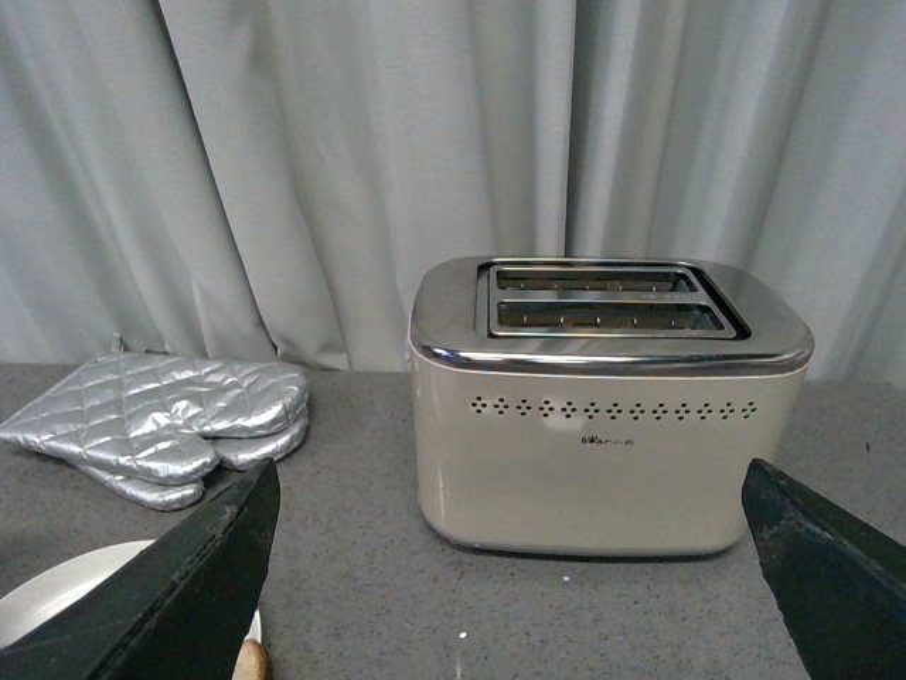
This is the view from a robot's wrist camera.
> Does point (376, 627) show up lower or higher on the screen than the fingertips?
lower
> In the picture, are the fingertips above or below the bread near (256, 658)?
above
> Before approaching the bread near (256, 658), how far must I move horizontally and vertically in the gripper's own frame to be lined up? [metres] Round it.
0.12 m left and 0.24 m down
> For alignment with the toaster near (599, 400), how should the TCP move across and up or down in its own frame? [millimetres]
76 mm right and 120 mm down
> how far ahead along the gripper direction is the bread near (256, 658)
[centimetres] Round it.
roughly 11 cm
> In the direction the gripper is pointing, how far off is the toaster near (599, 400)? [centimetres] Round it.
roughly 19 cm
